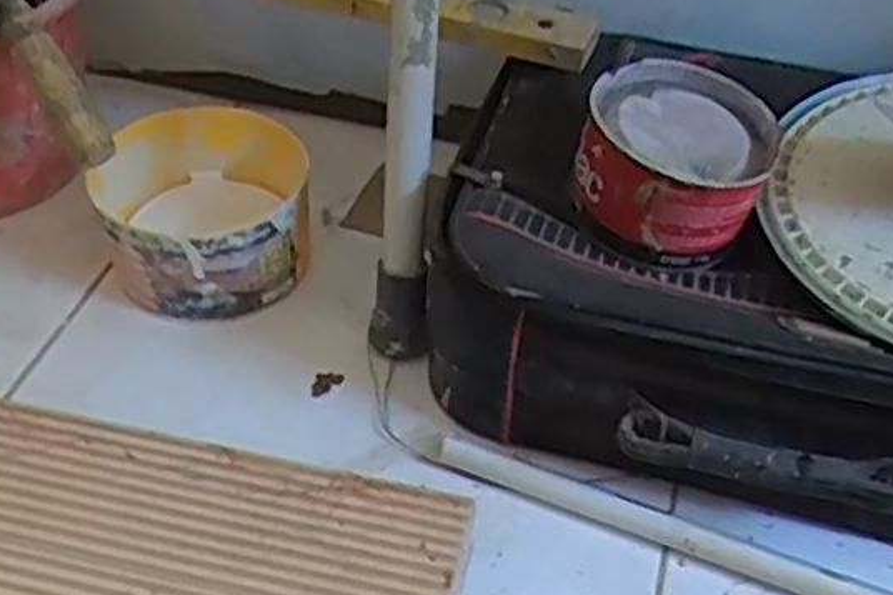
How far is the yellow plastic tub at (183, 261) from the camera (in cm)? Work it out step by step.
Opposite edges: (87, 196), (309, 196)
True size: about 18.6 cm
Apparent size = 309 - 87 = 222 px
Focal length: about 1020 px
Distance = focal length * true size / apparent size = 1020 * 18.6 / 222 = 85.5 cm
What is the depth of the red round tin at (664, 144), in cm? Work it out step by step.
Opposite edges: (574, 155), (777, 155)
True size: about 13.9 cm
Apparent size = 777 - 574 = 203 px
Distance = focal length * true size / apparent size = 1020 * 13.9 / 203 = 69.8 cm
